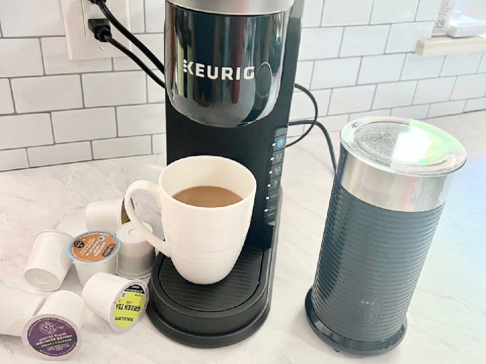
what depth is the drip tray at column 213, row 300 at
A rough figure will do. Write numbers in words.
six hundred thirty-six millimetres

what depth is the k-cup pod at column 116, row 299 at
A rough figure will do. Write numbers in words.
six hundred twenty-five millimetres

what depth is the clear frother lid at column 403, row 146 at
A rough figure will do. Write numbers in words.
five hundred seventy-five millimetres

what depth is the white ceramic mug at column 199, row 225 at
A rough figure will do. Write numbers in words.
five hundred ninety-seven millimetres

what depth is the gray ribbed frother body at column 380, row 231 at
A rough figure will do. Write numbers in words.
five hundred sixty-nine millimetres

